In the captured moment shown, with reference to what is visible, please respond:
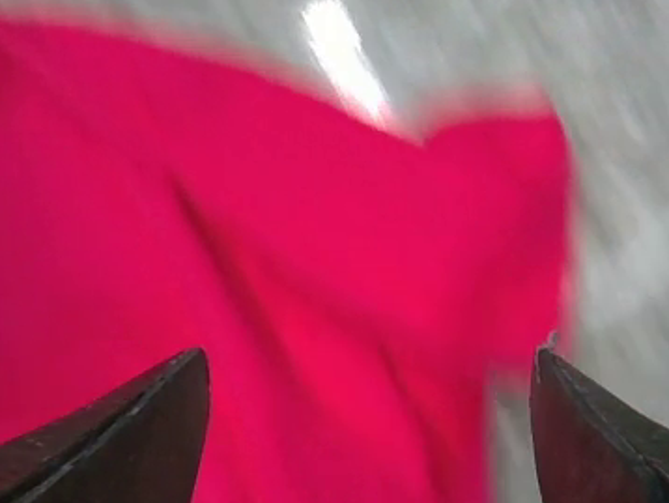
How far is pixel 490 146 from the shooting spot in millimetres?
282

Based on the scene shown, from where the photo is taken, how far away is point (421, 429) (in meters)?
0.272

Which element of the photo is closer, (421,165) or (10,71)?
(421,165)

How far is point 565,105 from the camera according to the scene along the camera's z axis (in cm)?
28.2

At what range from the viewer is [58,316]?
0.292m

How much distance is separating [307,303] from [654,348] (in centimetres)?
13.4

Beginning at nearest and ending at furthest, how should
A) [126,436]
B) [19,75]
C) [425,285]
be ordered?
[126,436] → [425,285] → [19,75]

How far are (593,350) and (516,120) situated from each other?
9.4cm

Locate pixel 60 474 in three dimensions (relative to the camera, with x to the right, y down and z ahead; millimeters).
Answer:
(-32, 26, 88)

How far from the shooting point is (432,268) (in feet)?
0.900

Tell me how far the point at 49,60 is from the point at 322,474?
199 millimetres

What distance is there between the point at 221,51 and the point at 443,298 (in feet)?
0.440

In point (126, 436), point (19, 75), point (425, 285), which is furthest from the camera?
point (19, 75)

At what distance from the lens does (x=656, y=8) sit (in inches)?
11.01

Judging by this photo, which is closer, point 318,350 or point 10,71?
point 318,350

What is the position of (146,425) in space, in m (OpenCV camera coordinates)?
(-0.029, 0.027, 0.114)

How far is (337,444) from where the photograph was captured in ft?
0.914

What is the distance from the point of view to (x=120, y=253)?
294mm

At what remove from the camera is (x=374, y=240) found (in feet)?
0.913

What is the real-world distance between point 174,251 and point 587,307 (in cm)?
16.1

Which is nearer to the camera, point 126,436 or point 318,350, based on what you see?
point 126,436

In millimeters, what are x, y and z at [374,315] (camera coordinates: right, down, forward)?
(15, 24, 275)

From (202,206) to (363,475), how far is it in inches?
4.77
